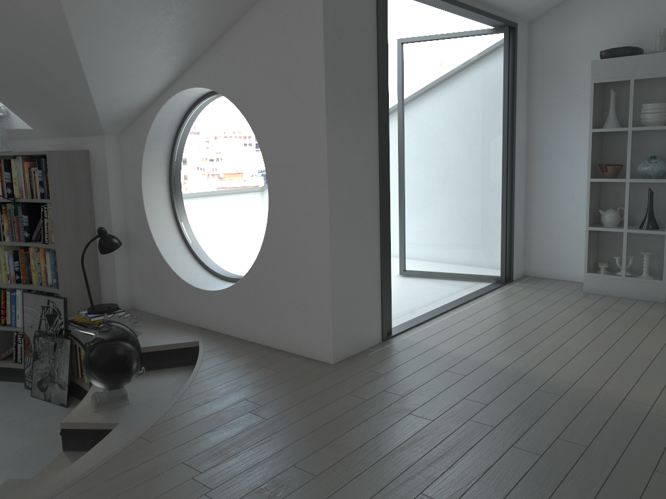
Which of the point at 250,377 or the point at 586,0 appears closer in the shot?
the point at 250,377

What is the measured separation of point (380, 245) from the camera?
3840 millimetres

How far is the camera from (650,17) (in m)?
4.84

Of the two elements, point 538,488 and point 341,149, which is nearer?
point 538,488

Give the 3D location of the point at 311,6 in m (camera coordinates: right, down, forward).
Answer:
(-0.12, -1.29, 3.29)

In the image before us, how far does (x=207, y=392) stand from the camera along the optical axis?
317 centimetres

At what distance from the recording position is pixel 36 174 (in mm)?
4811

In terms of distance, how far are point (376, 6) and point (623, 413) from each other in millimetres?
2699

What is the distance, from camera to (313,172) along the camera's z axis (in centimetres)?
344

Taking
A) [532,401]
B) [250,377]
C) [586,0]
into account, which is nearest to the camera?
[532,401]

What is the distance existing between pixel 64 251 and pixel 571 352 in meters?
3.92

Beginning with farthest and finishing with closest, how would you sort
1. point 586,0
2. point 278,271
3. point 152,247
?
point 586,0 → point 152,247 → point 278,271

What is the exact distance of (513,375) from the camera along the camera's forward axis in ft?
10.8

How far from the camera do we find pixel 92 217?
16.2ft

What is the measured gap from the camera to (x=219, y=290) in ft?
13.7

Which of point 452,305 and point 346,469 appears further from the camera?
point 452,305

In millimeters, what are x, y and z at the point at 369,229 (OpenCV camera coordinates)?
(238, -21, 3736)

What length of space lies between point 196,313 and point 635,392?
2.97 metres

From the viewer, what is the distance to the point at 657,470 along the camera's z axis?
7.56 ft

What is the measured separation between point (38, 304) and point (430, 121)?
2368cm

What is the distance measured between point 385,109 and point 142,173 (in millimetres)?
2077

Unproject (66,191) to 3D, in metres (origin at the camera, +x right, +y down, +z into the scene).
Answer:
(-2.19, -0.33, 4.73)

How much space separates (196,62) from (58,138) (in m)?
1.84
